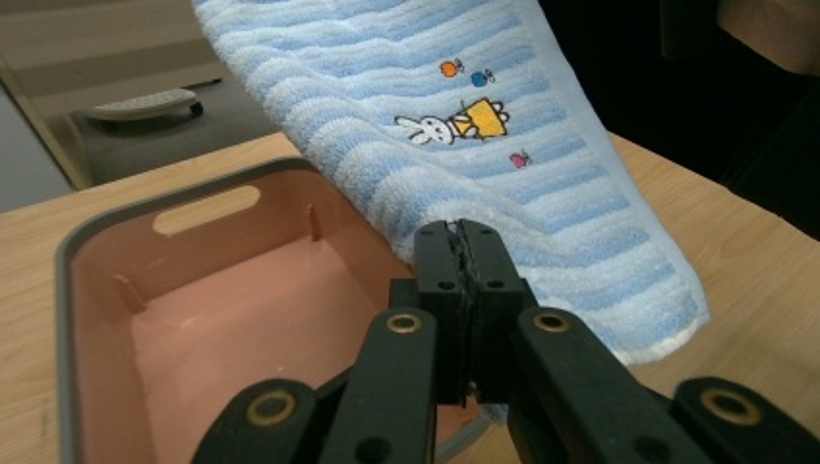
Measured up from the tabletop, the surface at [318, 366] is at 0.0 centimeters.
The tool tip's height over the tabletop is 19.9 centimeters.
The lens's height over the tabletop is 28.1 centimeters.
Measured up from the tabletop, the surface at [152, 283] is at 1.8 centimeters.
